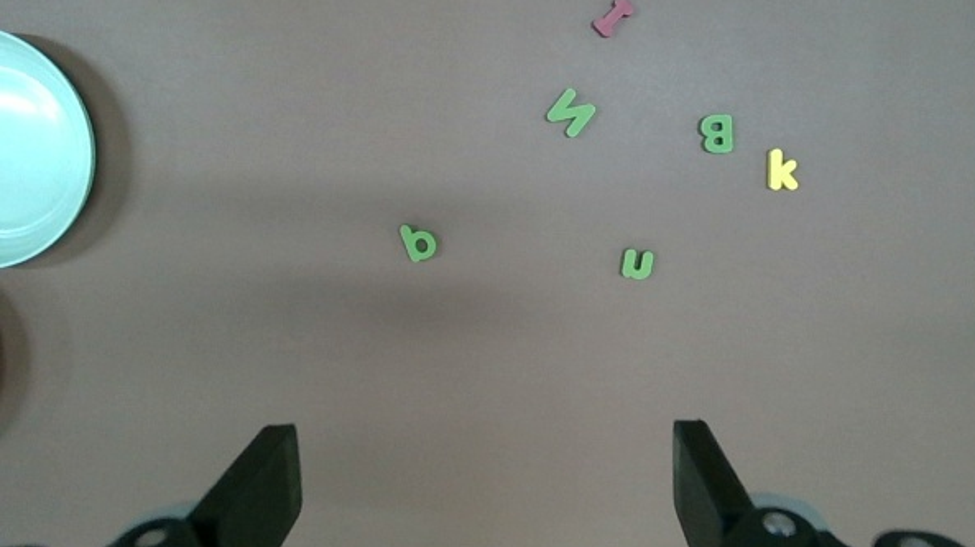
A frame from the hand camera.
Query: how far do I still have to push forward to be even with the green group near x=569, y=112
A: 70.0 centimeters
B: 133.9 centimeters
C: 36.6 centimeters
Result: C: 36.6 centimeters
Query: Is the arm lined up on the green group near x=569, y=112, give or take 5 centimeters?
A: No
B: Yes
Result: A: No
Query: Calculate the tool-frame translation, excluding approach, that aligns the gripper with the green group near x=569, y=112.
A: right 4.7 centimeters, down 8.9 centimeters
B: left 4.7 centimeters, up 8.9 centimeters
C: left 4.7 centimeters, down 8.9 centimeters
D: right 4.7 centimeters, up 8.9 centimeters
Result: D: right 4.7 centimeters, up 8.9 centimeters
